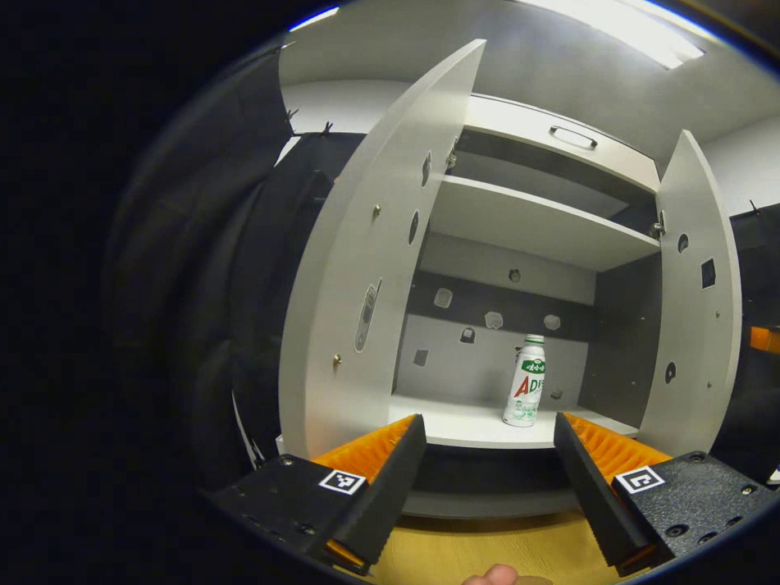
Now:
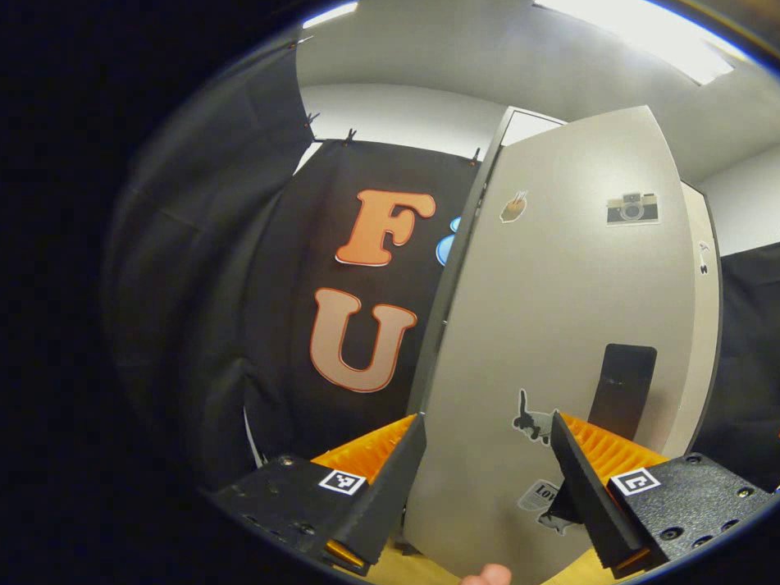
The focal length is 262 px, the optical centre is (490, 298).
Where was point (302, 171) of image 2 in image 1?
[282, 163]
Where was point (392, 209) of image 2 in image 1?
hidden
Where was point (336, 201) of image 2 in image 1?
[313, 191]
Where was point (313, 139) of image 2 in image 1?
[292, 134]
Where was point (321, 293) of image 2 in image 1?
hidden
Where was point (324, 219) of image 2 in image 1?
[303, 207]
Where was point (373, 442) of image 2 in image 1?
on the gripper
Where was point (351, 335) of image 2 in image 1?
hidden
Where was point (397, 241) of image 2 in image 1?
hidden
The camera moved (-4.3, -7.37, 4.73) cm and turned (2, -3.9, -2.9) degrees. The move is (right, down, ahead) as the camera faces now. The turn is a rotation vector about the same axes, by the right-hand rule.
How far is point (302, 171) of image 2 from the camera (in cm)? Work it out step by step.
Match in image 1: (282, 163)
Lens distortion: too large to triangulate
Depth by eye ≈ 66.6 cm
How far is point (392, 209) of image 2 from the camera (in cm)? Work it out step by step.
Match in image 1: hidden, so can't triangulate
Depth by eye ≈ 74.9 cm
